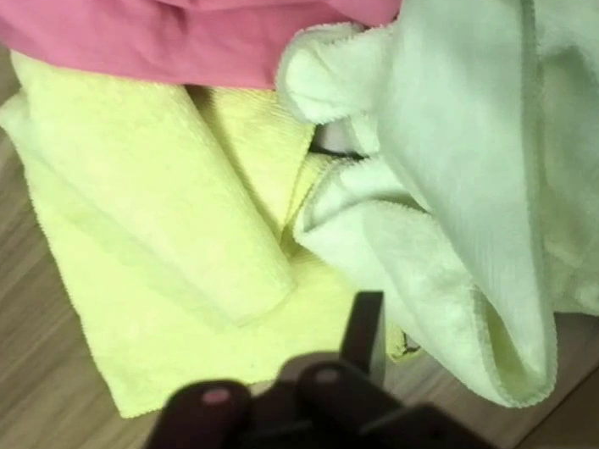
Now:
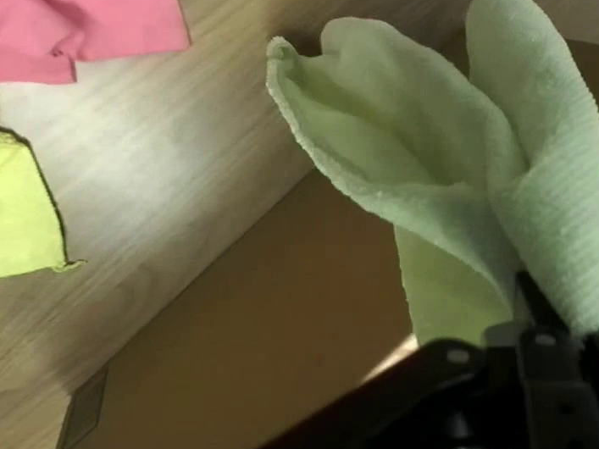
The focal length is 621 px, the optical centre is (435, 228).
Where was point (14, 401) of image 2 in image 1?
out of view
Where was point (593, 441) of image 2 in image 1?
on the gripper
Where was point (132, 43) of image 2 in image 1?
hidden
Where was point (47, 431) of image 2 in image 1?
out of view
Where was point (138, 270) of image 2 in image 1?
hidden
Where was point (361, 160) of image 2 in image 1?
out of view
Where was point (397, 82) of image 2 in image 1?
out of view
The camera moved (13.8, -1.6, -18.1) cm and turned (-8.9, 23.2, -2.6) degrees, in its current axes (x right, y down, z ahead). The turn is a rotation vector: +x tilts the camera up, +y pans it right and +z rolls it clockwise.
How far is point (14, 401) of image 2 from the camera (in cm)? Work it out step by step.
Match in image 1: out of view, so can't triangulate
Depth ≈ 50.6 cm
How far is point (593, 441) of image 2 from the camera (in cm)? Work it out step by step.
Match in image 1: it moves with the camera, so can't triangulate
Depth ≈ 9.0 cm
